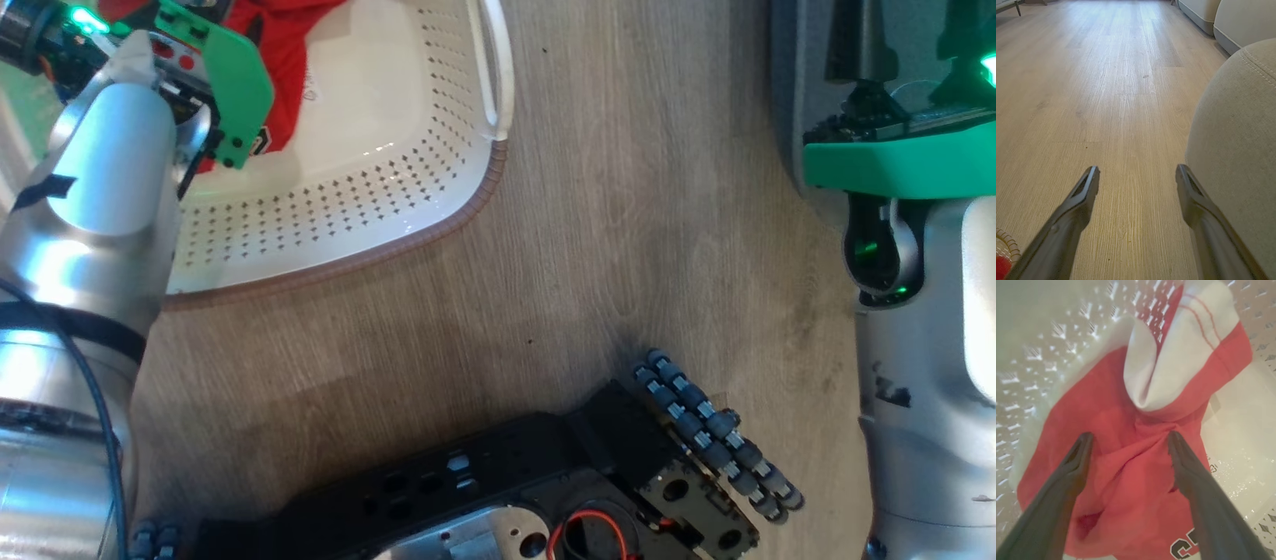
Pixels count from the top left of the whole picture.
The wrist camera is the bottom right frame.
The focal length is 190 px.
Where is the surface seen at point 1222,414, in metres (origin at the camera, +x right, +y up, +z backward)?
(0.088, 0.005, -0.194)

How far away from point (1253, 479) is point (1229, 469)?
0.03 meters

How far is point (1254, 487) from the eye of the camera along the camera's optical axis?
0.20 metres

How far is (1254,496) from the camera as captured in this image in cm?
19.7

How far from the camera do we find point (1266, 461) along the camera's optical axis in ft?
0.66

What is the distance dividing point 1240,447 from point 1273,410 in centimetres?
4.8

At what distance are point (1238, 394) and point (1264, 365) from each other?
0.04m

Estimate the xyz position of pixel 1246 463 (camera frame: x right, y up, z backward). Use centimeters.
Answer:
(11.6, -4.5, -19.9)

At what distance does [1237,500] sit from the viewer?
0.20 meters

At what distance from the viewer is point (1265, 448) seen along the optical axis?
19.9cm

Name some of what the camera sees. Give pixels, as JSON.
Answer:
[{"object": "white striped collar", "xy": [1177, 353]}, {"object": "red garment", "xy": [1122, 408]}]

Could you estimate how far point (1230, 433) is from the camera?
19.6 cm

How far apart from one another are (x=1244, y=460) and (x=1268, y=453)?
2.7cm

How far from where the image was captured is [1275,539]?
16.9 cm

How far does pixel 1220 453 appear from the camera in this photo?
7.72 inches
